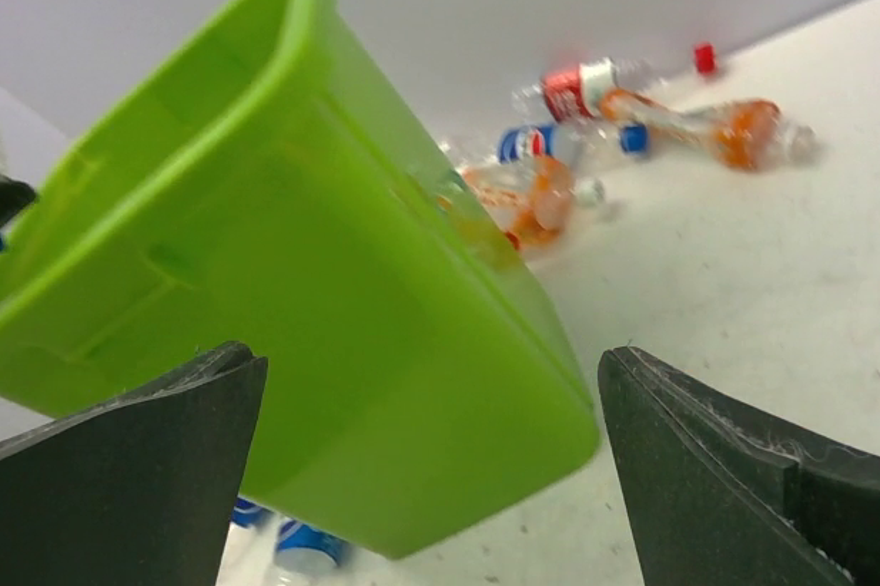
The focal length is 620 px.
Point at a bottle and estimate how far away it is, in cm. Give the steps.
Position in the image: (304, 585)
Edge pixels: (268, 569), (335, 570)
Apparent size = √((335 - 268)² + (570 - 569)²) = 67 px
Real size ≈ 6.1 cm
Distance = focal length × real size / apparent size = 620 × 6.1 / 67 = 56.4 cm
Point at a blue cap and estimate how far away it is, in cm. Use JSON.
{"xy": [635, 139], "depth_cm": 64.7}
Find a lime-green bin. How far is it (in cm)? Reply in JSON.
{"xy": [254, 217], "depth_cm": 28.1}
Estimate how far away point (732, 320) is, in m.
0.49
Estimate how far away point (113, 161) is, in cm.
53.1
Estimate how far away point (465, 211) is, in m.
0.46
